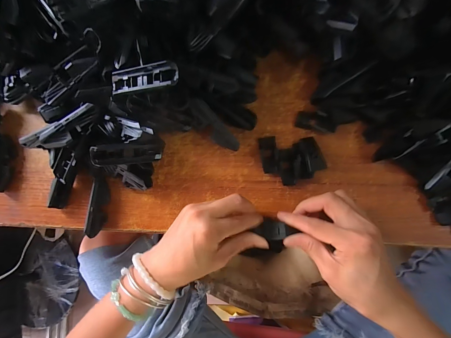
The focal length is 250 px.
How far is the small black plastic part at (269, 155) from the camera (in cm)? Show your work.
Edge pixels: (266, 136), (272, 174)
True size ≈ 4.3 cm
Size in the image = √((272 − 266)² + (174 − 136)²) = 38 px
Depth = focal length × true size ÷ size in the image = 250 × 4.3 ÷ 38 = 28.3 cm
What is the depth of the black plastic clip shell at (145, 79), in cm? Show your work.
Edge pixels: (111, 83), (178, 71)
True size ≈ 6.4 cm
Size in the image = √((178 − 111)² + (83 − 71)²) = 68 px
Depth = focal length × true size ÷ size in the image = 250 × 6.4 ÷ 68 = 23.5 cm
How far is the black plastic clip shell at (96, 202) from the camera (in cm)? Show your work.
Edge pixels: (102, 174), (90, 238)
True size ≈ 7.7 cm
Size in the image = √((102 − 90)² + (238 − 174)²) = 65 px
Depth = focal length × true size ÷ size in the image = 250 × 7.7 ÷ 65 = 29.6 cm
